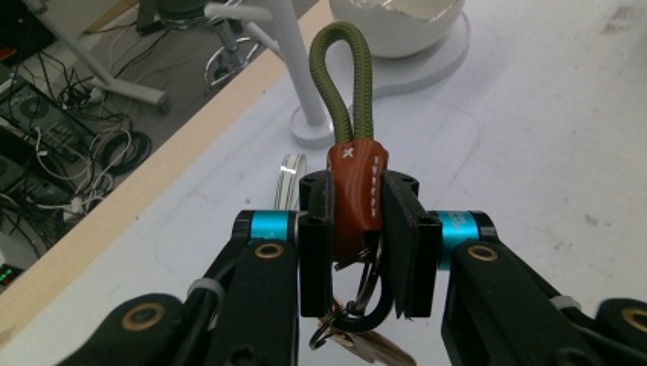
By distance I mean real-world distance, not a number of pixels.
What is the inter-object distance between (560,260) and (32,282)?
0.494 m

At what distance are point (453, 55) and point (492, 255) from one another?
1.082 feet

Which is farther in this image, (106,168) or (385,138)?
(106,168)

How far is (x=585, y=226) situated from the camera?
0.241m

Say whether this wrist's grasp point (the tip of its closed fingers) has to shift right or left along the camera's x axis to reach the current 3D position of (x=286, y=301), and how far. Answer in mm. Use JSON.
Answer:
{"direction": "left", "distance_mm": 17}

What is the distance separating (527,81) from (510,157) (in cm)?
9.6

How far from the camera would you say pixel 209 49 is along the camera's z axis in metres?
1.653

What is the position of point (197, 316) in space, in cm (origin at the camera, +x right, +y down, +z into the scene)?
(-2.3, 2.5, 6.0)

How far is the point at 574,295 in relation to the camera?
22.0 cm

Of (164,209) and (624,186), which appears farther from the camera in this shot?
(164,209)

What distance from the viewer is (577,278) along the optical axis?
225 mm

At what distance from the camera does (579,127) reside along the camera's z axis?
0.935ft

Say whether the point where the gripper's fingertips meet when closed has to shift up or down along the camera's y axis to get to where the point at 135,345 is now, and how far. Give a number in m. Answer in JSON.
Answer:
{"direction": "down", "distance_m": 0.019}

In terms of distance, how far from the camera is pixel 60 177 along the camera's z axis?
129.3cm

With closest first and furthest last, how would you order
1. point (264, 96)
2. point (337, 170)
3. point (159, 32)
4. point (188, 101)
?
point (337, 170)
point (264, 96)
point (188, 101)
point (159, 32)

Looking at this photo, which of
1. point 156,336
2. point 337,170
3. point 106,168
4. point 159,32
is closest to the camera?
point 156,336

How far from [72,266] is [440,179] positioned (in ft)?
1.260

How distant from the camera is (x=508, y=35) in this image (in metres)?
0.362

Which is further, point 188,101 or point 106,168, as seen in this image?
point 188,101

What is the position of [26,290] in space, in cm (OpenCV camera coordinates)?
(-31.0, 11.4, 34.4)

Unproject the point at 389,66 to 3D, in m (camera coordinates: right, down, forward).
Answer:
(0.073, -0.125, 0.357)

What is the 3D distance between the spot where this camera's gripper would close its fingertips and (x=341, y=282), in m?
0.163

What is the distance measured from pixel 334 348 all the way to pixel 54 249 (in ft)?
1.118

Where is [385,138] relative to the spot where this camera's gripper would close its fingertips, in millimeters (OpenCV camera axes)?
(51, -50, 212)

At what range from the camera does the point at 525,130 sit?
29.5 centimetres

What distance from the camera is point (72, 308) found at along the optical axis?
0.983ft

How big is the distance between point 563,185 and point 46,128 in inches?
64.83
